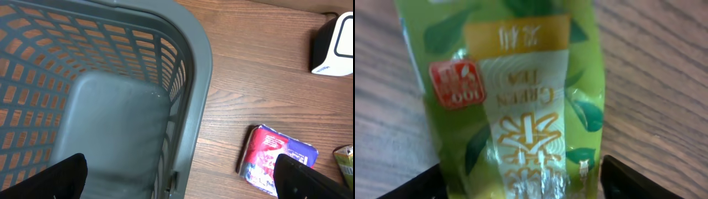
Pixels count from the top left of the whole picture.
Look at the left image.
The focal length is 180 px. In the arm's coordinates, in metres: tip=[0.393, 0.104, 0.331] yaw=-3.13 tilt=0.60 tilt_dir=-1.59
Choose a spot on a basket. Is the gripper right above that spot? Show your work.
Basket: at (192, 83)
Spot straight below the gripper: (174, 151)
Offset right in the picture ≈ 0.014 m
Offset up in the picture ≈ 0.056 m
Picture right, in the arm's axes = (cos(yaw), sin(yaw)) = (cos(-3.13), sin(-3.13)) = (-1.000, -0.012)
Picture up, in the arm's axes = (-sin(yaw), cos(yaw)) = (0.012, -1.000)
Move = offset right × picture right + offset up × picture up = 0.014 × (-1.000, -0.012) + 0.056 × (0.012, -1.000) = (-0.013, -0.056) m
Goal = tip + move = (0.393, 0.104) + (-0.013, -0.056) = (0.380, 0.048) m
Length of the move = √((-0.013)² + (-0.056)²) = 0.057 m
Lined up (within 0.02 m)? 0.057 ≥ 0.02, so no
